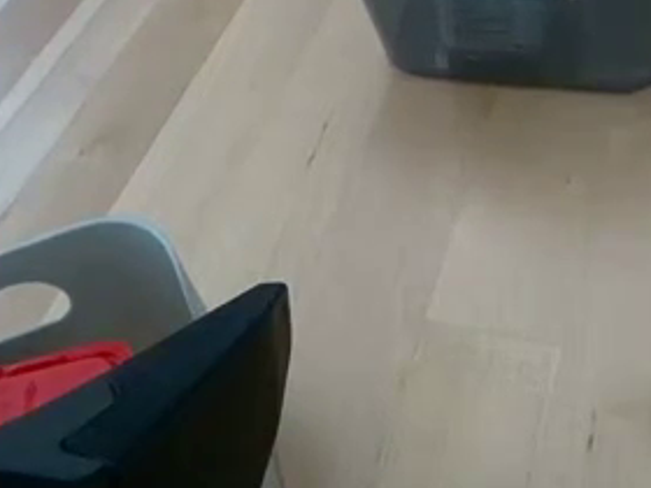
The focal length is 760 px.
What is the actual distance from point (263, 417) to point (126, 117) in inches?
10.77

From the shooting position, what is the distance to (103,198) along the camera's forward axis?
1.055 ft

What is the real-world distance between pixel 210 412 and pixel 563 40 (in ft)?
0.732

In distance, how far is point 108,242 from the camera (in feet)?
0.653

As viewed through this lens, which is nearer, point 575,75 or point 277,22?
point 575,75

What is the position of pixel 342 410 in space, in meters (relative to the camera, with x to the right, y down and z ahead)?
(0.006, 0.052, 0.244)

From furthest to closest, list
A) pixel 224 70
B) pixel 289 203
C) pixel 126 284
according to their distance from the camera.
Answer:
pixel 224 70
pixel 289 203
pixel 126 284

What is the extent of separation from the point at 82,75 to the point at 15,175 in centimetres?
6.0

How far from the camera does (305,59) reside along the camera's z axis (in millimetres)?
337

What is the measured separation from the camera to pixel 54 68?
0.378 m

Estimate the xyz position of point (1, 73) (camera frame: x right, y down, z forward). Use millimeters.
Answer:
(-158, -85, 387)

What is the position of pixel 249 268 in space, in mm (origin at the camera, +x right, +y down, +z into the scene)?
(-27, 9, 283)

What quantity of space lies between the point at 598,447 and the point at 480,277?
6.8 centimetres

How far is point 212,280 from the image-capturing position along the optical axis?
0.285 m

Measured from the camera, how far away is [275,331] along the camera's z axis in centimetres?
9.9

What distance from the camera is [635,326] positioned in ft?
0.757

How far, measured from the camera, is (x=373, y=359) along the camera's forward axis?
250 mm

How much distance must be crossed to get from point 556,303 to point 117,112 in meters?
0.215

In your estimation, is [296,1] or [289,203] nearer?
[289,203]

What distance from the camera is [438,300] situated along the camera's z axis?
0.255 m

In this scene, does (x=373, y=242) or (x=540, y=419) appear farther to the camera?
(x=373, y=242)

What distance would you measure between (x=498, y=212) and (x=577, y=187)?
0.099 feet

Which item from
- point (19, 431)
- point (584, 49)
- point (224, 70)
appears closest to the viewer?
point (19, 431)
